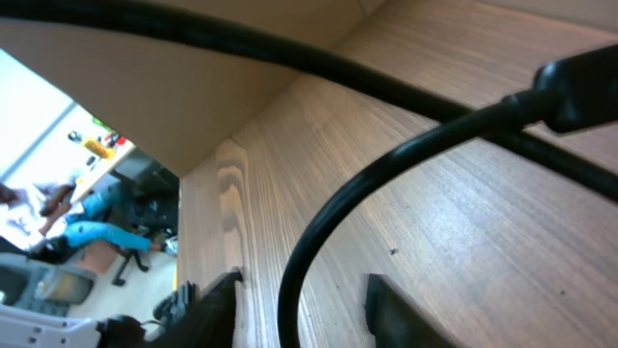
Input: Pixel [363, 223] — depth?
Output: Along the camera's viewing axis, pixel [363, 223] is 44.8 centimeters out.
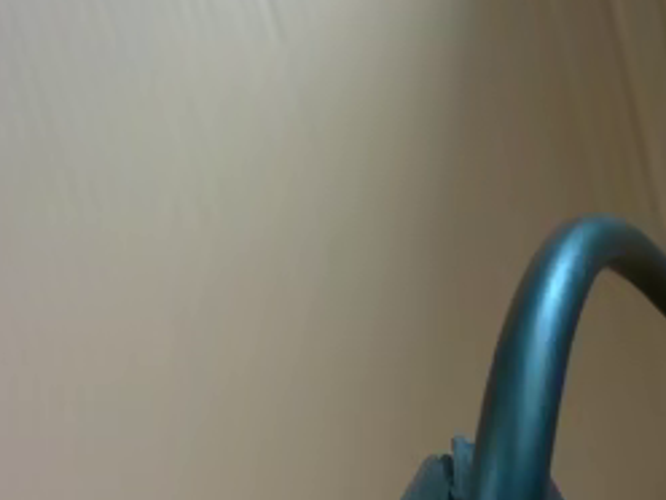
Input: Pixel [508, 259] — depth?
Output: Along the camera's viewing axis, pixel [508, 259] is 40.8 centimeters out.
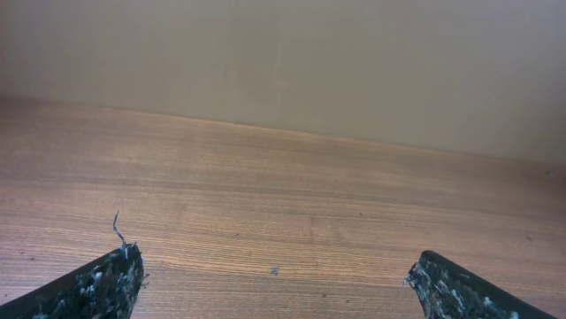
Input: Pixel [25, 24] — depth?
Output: Along the camera's viewing axis, pixel [25, 24] is 51.3 centimeters out.
